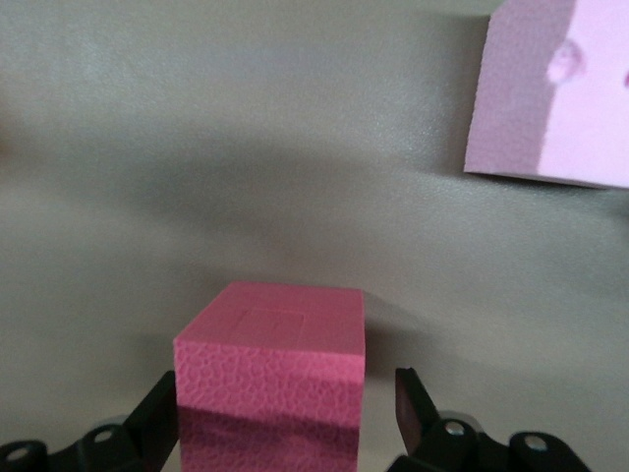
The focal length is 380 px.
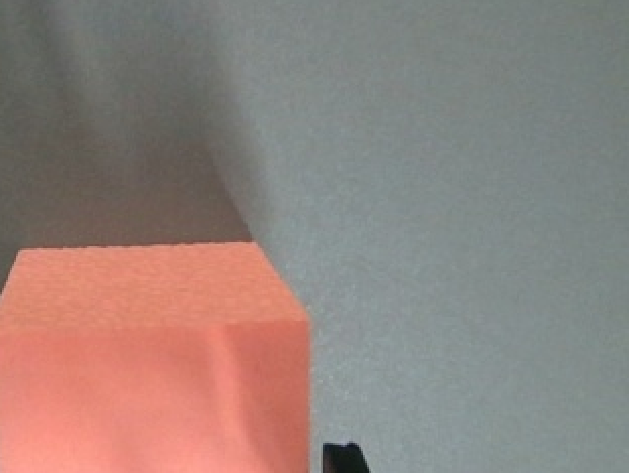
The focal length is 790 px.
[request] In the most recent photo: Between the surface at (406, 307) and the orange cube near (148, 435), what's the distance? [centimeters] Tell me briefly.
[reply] Looks like 9.6 cm.
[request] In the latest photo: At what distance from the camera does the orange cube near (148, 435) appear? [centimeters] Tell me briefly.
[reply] The orange cube near (148, 435) sits about 14.0 cm away.
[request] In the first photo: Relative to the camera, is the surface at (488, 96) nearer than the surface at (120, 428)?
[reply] Nope.
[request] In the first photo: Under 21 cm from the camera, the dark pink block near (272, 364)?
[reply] Yep.
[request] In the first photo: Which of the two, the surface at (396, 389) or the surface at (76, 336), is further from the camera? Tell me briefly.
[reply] The surface at (76, 336), I'd say.
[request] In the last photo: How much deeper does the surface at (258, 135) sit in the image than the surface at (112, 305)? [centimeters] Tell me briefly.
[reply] Just about 4.8 cm.
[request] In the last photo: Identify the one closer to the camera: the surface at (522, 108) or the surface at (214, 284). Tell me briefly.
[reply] The surface at (214, 284) is closer to the camera.
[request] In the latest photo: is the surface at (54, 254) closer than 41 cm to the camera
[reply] Yep.
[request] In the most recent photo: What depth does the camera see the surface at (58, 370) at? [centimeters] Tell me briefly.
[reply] Roughly 13.5 cm.
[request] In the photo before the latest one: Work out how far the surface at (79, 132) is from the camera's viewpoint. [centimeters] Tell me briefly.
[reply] Roughly 16.7 cm.
